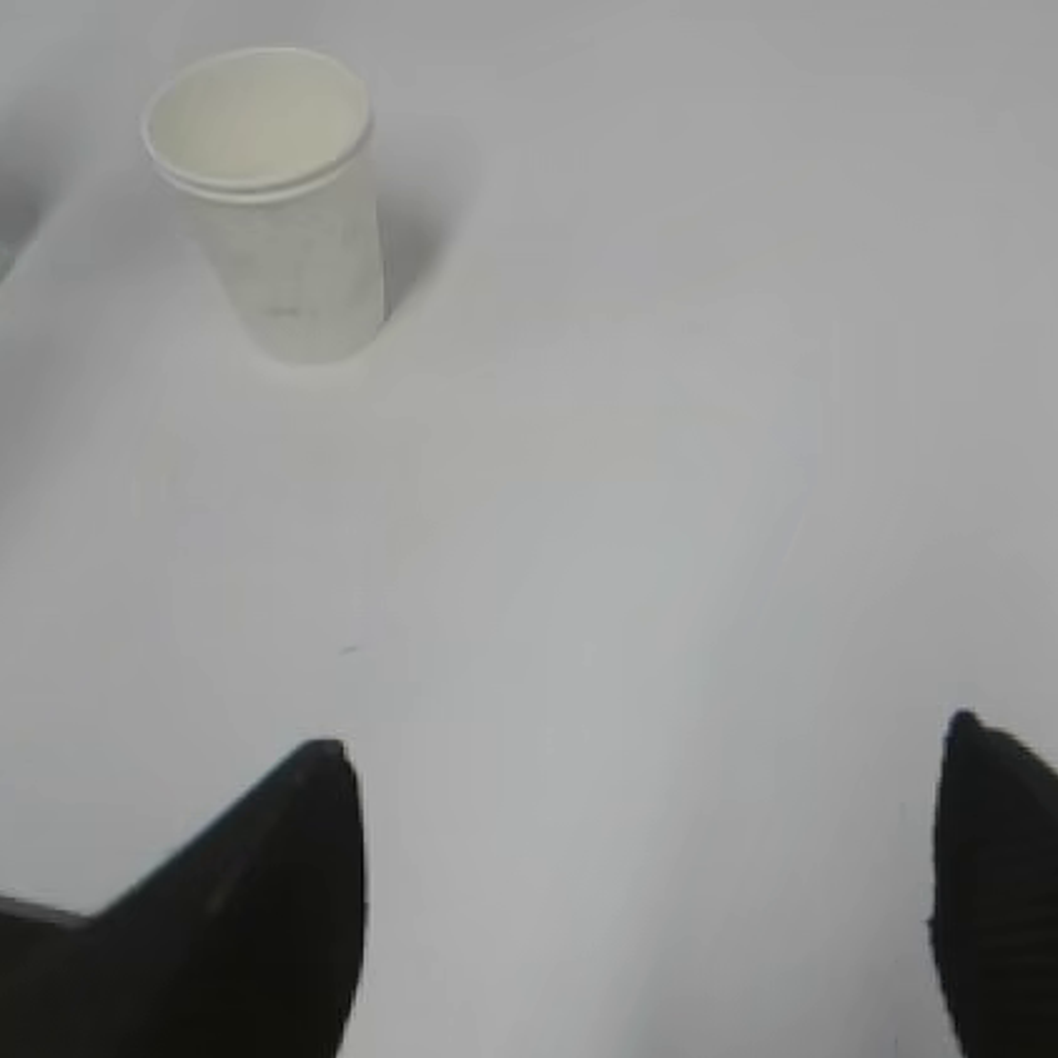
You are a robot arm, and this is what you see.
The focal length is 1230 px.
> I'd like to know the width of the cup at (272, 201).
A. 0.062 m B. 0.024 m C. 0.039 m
A
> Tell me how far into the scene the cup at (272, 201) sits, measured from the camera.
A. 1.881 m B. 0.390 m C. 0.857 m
B
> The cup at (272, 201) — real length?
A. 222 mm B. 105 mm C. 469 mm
B
